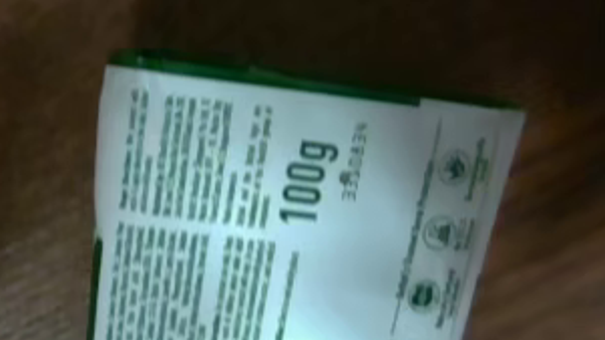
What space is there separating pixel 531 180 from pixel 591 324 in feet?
0.103

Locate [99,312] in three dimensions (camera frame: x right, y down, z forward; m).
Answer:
(-0.028, 0.020, 0.086)

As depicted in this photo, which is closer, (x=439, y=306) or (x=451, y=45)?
(x=439, y=306)

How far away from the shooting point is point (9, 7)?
0.332 feet

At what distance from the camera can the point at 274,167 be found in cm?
8.4

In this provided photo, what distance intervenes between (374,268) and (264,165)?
0.067ft

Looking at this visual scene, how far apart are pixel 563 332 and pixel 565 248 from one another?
0.017 m

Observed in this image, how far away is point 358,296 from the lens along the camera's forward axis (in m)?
0.089

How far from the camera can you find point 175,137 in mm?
82

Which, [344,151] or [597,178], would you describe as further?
[597,178]

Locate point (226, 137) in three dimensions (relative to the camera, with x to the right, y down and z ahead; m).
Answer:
(-0.010, -0.004, 0.083)

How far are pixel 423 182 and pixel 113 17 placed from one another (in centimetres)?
5.5

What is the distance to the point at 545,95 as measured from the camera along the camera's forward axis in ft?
0.388

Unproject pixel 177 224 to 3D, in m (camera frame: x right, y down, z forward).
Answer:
(-0.016, 0.007, 0.084)

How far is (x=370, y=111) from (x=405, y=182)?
1.0 centimetres

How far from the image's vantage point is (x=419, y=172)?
0.087 m

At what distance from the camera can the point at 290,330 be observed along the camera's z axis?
0.292ft

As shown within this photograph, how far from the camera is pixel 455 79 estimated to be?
4.53 inches

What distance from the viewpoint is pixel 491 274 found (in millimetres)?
124

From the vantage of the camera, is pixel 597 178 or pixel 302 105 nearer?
pixel 302 105

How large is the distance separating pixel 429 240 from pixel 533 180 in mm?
40
